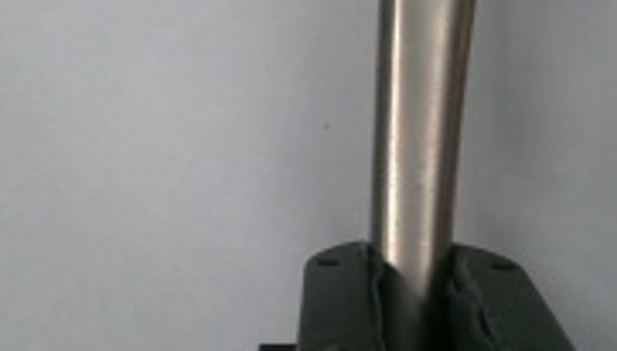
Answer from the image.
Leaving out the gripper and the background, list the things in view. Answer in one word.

Rod

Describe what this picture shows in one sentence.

A shiny, silvery rod or handle sits between two dark gripper fingers in front of a plain light grey surface.

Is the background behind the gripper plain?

Yes, the background is plain.

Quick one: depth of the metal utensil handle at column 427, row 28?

about 8.6 centimeters

